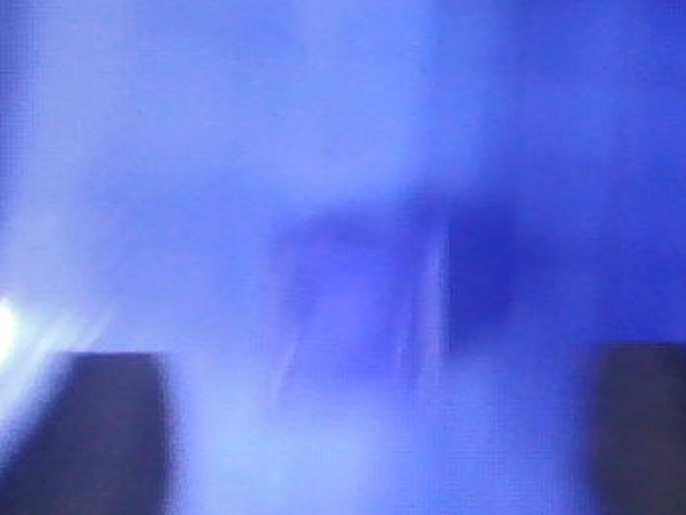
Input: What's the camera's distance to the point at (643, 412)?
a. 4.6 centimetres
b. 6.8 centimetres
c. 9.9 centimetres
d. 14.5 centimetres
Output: c. 9.9 centimetres
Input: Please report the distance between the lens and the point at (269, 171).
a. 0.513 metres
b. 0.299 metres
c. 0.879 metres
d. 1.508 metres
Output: b. 0.299 metres
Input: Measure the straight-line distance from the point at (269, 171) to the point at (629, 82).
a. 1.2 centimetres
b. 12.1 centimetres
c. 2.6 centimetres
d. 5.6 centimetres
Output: b. 12.1 centimetres
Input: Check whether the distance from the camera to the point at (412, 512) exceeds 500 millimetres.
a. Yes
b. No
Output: b. No
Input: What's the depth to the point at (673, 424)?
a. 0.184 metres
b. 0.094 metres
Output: b. 0.094 metres
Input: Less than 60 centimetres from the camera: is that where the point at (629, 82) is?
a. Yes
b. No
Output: a. Yes
